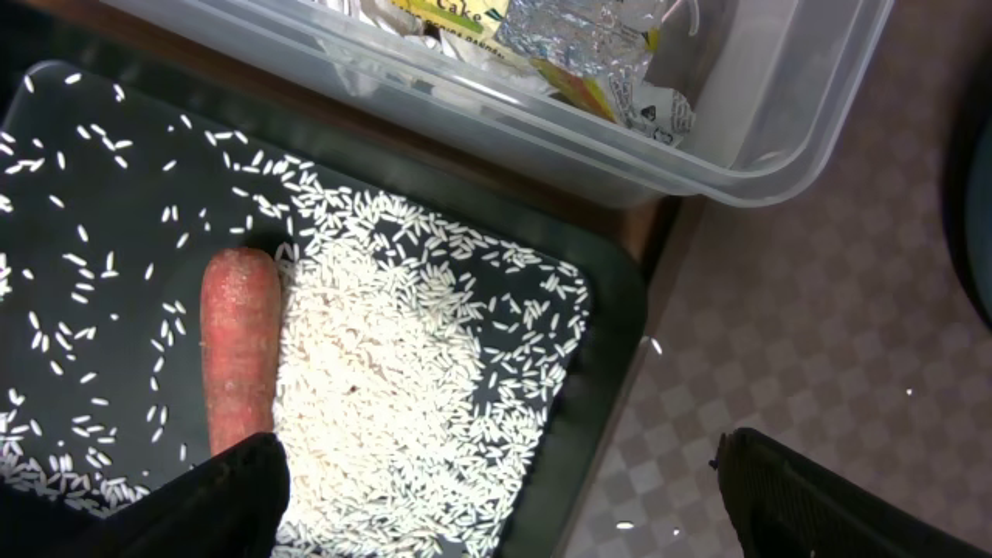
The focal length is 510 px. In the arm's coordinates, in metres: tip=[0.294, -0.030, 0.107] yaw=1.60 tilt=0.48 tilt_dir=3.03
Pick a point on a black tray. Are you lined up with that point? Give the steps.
Black tray: pixel (39, 39)
Going straight down, the gripper lands at: (475, 366)
Offset right in the image ≈ -0.173 m
Offset up in the image ≈ 0.128 m
Image right, in the arm's axes = (cos(yaw), sin(yaw)) = (cos(1.60), sin(1.60)) = (-0.029, 1.000)
Image up, in the arm's axes = (-sin(yaw), cos(yaw)) = (-1.000, -0.029)
Move = offset right × image right + offset up × image up = -0.173 × (-0.029, 1.000) + 0.128 × (-1.000, -0.029) = (-0.123, -0.177) m
New position = tip + move = (0.294, -0.030) + (-0.123, -0.177) = (0.171, -0.207) m
Length of the move = √((-0.123)² + (-0.177)²) = 0.216 m
Lined up (within 0.02 m)? 0.216 ≥ 0.02, so no
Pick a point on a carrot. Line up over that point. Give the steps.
Carrot: pixel (239, 293)
Going straight down, the gripper lands at: (475, 366)
Offset right in the image ≈ -0.085 m
Offset up in the image ≈ 0.029 m
Image right, in the arm's axes = (cos(yaw), sin(yaw)) = (cos(1.60), sin(1.60)) = (-0.029, 1.000)
Image up, in the arm's axes = (-sin(yaw), cos(yaw)) = (-1.000, -0.029)
Move = offset right × image right + offset up × image up = -0.085 × (-0.029, 1.000) + 0.029 × (-1.000, -0.029) = (-0.027, -0.086) m
New position = tip + move = (0.294, -0.030) + (-0.027, -0.086) = (0.267, -0.116) m
Length of the move = √((-0.027)² + (-0.086)²) = 0.090 m
Lined up to begin with (within 0.02 m)? 0.090 ≥ 0.02, so no
